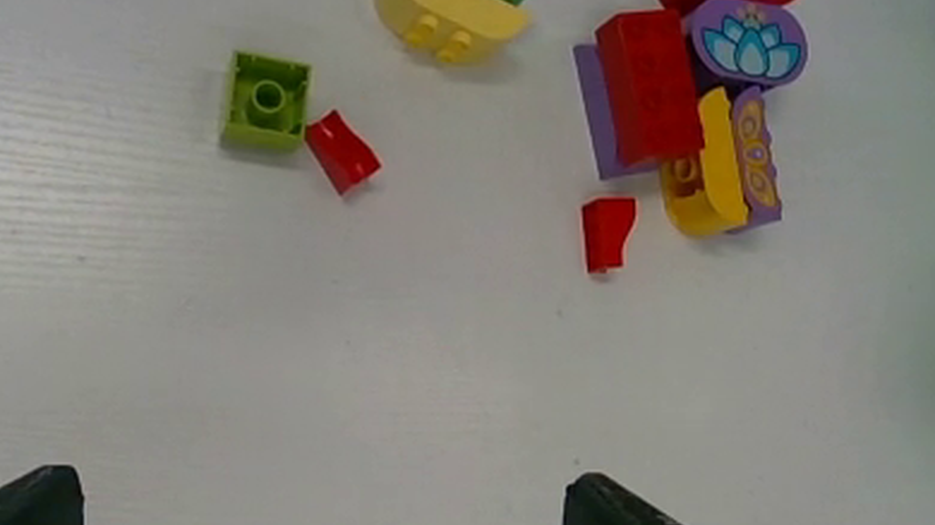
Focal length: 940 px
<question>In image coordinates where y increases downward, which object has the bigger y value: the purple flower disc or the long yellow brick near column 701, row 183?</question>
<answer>The long yellow brick</answer>
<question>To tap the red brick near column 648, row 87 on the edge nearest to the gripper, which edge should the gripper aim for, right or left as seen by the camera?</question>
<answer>Left</answer>
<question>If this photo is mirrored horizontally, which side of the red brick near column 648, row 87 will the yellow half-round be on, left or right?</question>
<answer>Right</answer>
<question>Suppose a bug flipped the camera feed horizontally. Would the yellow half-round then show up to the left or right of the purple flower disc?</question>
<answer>Right</answer>
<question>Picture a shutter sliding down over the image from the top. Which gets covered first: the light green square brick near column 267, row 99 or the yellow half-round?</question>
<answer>The yellow half-round</answer>
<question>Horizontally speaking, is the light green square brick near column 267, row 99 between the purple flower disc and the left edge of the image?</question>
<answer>Yes</answer>
